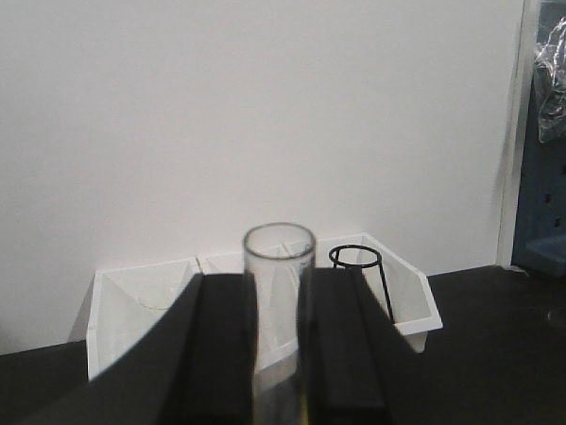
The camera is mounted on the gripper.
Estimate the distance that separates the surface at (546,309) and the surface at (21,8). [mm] The surface at (546,309) and the surface at (21,8) sit about 932mm from each other.
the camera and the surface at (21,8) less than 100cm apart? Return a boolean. True
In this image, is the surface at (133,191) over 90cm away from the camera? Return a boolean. False
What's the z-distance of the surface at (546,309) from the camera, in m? From where the picture was taken, the surface at (546,309) is about 0.827m away.
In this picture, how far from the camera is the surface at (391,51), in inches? The camera sees the surface at (391,51) at a depth of 30.8in.
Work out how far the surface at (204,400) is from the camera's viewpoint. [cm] The surface at (204,400) sits 7.8cm from the camera.
